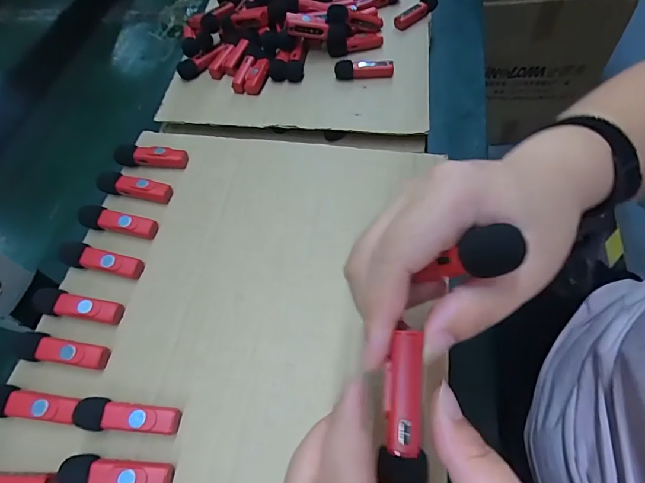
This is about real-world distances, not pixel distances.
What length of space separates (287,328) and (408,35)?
397 mm

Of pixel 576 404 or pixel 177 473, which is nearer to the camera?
pixel 177 473

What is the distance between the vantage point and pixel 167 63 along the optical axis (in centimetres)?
54.5

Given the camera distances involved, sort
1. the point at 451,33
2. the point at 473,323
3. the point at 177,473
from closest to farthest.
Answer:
the point at 473,323 < the point at 177,473 < the point at 451,33

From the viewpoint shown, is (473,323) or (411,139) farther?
(411,139)

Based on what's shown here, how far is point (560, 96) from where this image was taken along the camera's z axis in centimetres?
110.9

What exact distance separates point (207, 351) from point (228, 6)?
451mm

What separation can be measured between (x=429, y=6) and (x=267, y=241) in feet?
1.250

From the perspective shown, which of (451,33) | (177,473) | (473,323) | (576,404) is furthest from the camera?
(451,33)

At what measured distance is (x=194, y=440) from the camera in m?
0.253

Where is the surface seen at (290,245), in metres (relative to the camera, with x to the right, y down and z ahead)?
(-0.026, 0.004, 0.325)

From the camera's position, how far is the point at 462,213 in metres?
0.155

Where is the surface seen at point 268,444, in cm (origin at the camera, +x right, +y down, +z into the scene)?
(-3.4, 12.8, 25.2)

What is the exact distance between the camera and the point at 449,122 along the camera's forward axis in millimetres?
440

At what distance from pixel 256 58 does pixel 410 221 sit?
0.373 m

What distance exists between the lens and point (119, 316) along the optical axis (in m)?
0.296

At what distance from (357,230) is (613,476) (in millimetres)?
244

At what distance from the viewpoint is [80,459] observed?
242 millimetres

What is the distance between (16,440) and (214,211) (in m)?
0.208

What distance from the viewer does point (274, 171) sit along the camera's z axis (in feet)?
1.192

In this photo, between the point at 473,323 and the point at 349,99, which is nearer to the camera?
the point at 473,323

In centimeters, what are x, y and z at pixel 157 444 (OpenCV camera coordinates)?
(-10.4, 12.8, 25.3)

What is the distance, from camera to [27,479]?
0.237 meters
